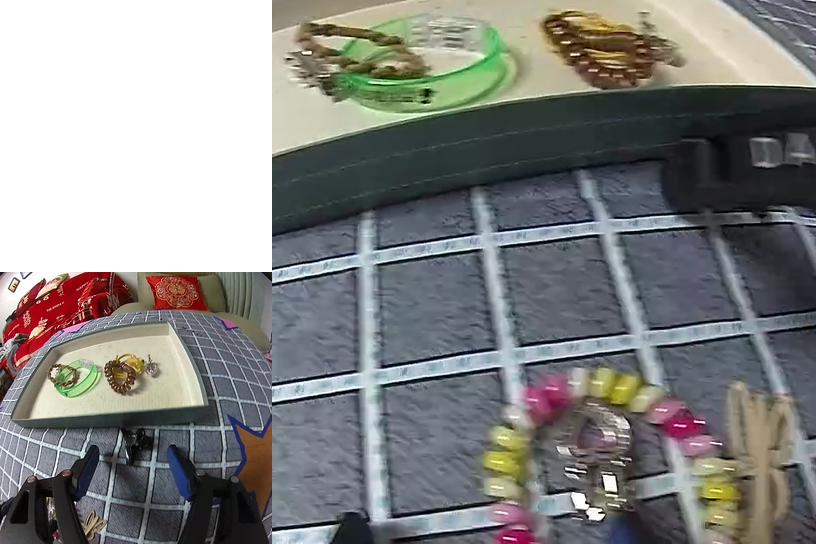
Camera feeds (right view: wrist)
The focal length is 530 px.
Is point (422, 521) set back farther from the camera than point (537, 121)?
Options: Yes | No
No

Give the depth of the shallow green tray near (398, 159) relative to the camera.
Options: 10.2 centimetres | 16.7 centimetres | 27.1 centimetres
16.7 centimetres

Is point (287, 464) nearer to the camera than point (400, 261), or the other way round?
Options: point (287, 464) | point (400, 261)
point (287, 464)

